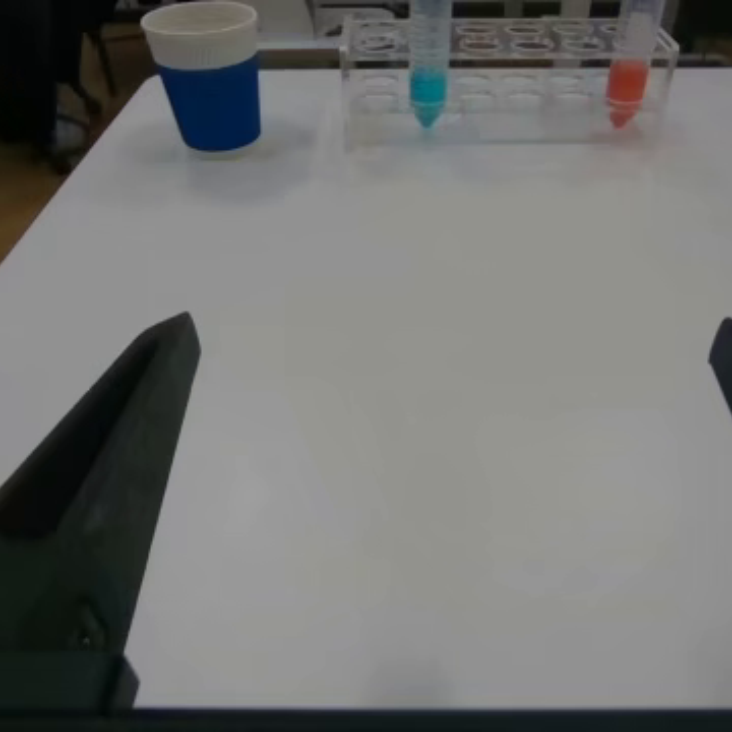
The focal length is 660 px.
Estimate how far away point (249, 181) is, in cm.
46.1
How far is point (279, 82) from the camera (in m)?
0.593
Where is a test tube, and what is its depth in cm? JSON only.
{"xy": [625, 80], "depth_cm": 47.0}
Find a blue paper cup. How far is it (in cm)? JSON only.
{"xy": [200, 33], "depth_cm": 41.3}
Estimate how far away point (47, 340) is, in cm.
34.0
